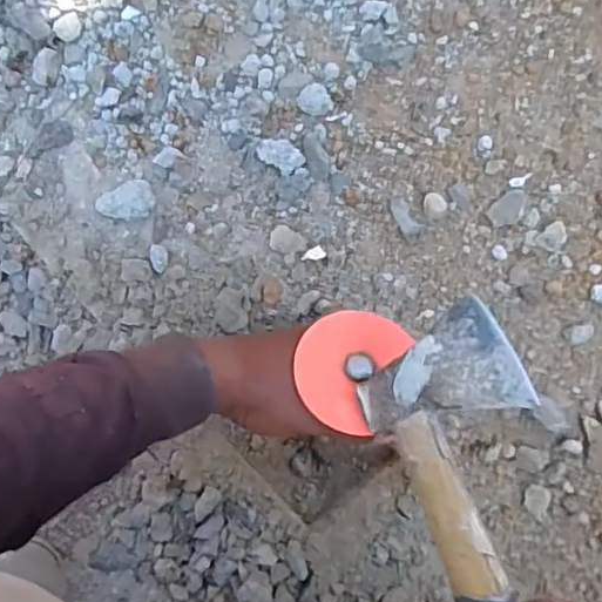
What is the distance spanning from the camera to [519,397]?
1.058ft

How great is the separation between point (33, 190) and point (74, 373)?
25.8cm

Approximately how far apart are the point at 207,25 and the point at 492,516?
47.1 centimetres

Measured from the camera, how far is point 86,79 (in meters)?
0.557

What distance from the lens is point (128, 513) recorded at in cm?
51.5

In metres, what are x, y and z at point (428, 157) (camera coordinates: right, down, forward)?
(0.103, -0.118, 0.554)

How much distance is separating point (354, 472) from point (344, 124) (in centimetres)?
30.5

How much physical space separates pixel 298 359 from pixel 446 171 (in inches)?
9.29

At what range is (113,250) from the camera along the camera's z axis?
548 millimetres

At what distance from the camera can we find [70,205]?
0.550 meters

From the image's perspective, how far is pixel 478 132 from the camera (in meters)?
0.555

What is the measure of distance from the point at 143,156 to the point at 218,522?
0.316 meters

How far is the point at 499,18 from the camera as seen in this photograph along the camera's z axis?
552mm

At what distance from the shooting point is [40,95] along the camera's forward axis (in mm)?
550

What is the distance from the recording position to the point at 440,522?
1.127 ft

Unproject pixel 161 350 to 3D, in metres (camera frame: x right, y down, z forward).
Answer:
(-0.084, 0.030, 0.388)

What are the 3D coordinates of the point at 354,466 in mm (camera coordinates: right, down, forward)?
(47, 149, 605)

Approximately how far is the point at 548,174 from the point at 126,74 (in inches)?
14.41
